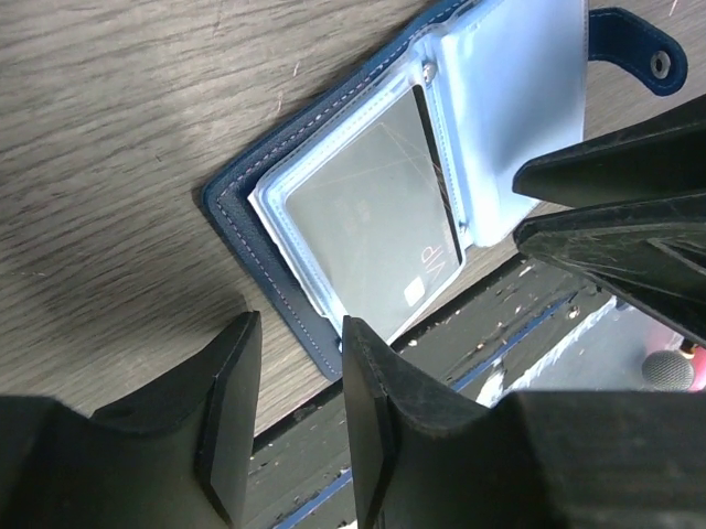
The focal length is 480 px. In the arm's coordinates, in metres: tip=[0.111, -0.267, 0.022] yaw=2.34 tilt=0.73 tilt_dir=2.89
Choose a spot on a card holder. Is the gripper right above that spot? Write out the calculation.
Card holder: at (478, 74)
Going straight down, the gripper lands at: (287, 317)
Gap right in the image: about 0.067 m
Gap up in the image: about 0.069 m
Image right, in the arm's axes = (cos(yaw), sin(yaw)) = (cos(2.34), sin(2.34)) = (-0.696, 0.718)
Image up, in the arm's axes = (-sin(yaw), cos(yaw)) = (-0.718, -0.696)
Move = gap right * image right + gap up * image up = 0.067 * (-0.696, 0.718) + 0.069 * (-0.718, -0.696) = (-0.096, 0.000) m
Goal = tip + move = (0.111, -0.267) + (-0.096, 0.000) = (0.015, -0.267) m
Distance to move = sqrt((-0.096)^2 + 0.000^2) = 0.096 m
Lined up (within 0.02 m)? 0.096 >= 0.02, so no
